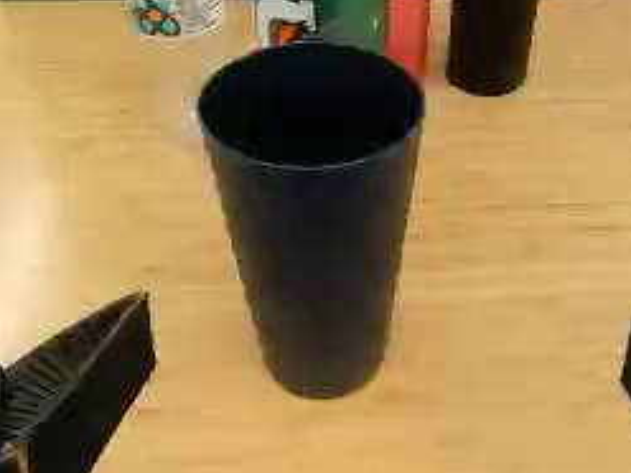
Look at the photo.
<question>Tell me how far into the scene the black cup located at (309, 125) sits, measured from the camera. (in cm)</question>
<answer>29.4 centimetres</answer>
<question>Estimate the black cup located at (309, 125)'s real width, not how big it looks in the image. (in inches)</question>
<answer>2.9 inches</answer>
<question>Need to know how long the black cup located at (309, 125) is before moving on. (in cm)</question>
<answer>17.0 centimetres</answer>
